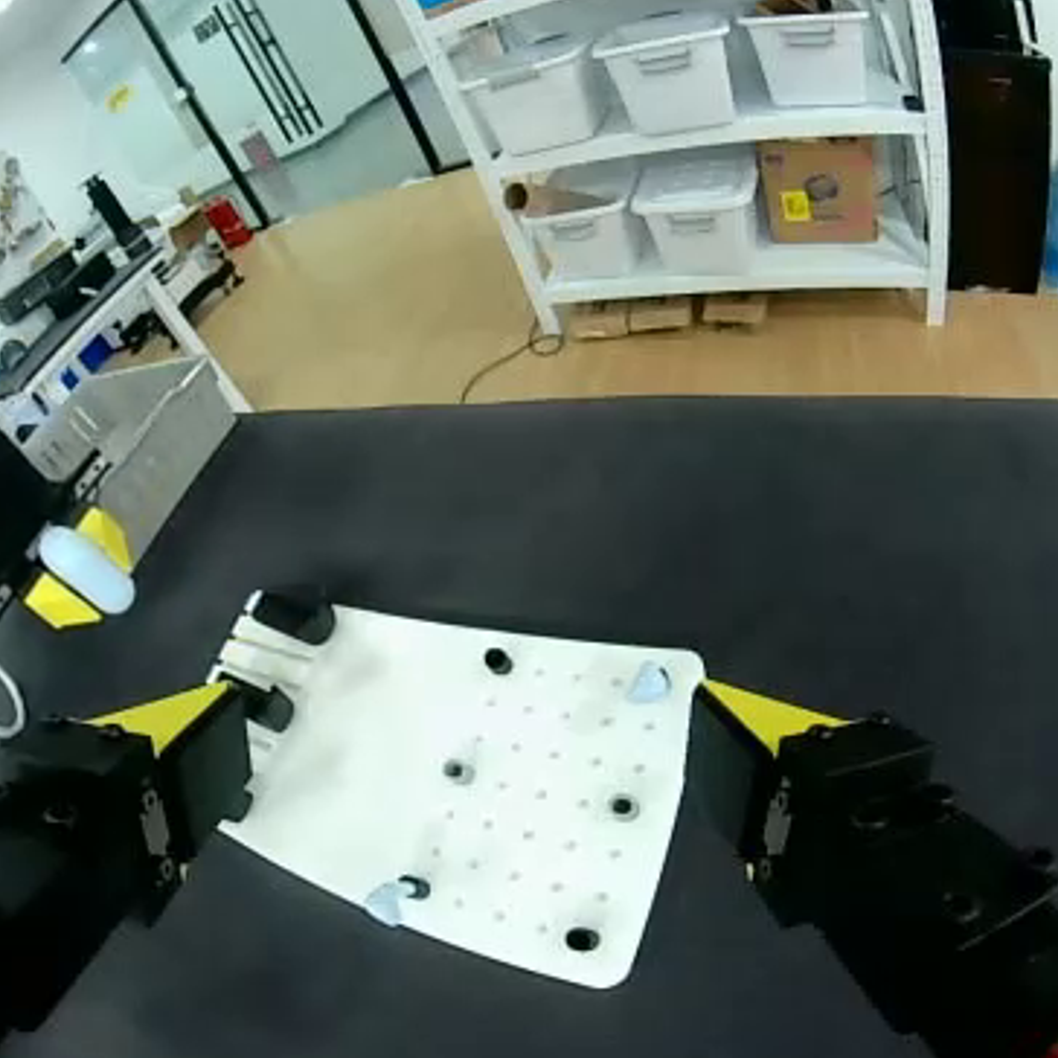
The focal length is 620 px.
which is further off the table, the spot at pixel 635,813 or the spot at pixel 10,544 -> The spot at pixel 10,544
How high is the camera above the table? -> About 10.8 inches
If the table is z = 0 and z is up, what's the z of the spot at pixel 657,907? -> About 0.0 inches
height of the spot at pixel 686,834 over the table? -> About 0.0 inches
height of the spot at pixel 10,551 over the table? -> About 6.2 inches
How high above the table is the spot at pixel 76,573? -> About 6.1 inches
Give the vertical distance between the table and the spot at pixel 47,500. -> About 6.2 inches
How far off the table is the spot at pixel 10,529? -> About 6.4 inches
